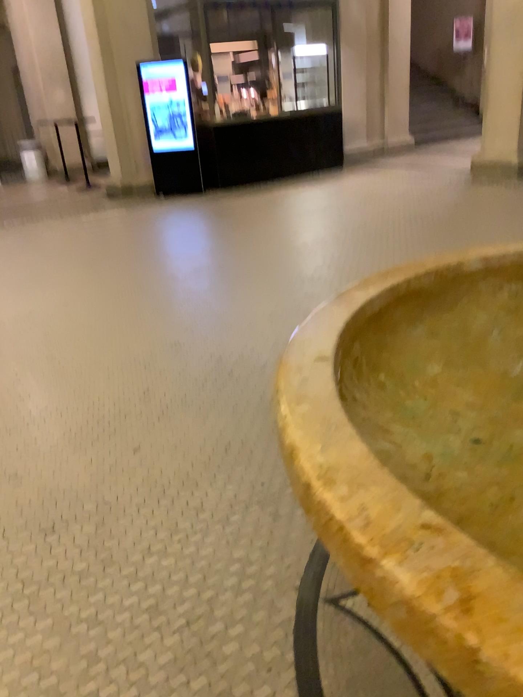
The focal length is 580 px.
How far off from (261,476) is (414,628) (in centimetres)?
153

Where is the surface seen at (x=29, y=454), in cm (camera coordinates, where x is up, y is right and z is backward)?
(-49, -99, -248)

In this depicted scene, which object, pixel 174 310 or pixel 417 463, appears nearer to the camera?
pixel 417 463

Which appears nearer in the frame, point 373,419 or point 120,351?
point 373,419

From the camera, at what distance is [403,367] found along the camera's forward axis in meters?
1.47

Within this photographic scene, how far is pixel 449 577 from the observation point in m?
0.71

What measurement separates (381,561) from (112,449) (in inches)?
74.7

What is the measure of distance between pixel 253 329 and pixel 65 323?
133 centimetres

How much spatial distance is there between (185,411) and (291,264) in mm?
2017

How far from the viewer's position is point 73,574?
1823mm

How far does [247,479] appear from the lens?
2201mm

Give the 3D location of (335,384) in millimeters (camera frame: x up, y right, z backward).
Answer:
(-101, 176, -1359)

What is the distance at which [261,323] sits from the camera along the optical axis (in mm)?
3553

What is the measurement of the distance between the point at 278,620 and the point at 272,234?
12.5 feet

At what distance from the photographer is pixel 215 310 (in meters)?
3.81

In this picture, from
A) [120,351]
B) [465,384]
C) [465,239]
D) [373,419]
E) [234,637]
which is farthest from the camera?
[465,239]

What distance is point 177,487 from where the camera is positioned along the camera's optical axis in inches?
86.2

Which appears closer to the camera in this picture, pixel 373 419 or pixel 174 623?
pixel 373 419

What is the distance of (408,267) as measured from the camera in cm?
181

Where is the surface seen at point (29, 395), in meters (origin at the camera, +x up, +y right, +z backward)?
(-0.28, -1.20, -3.00)

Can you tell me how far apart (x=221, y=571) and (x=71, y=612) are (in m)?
0.45

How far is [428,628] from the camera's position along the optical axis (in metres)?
0.68

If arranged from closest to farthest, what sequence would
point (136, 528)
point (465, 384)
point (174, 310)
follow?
point (465, 384), point (136, 528), point (174, 310)
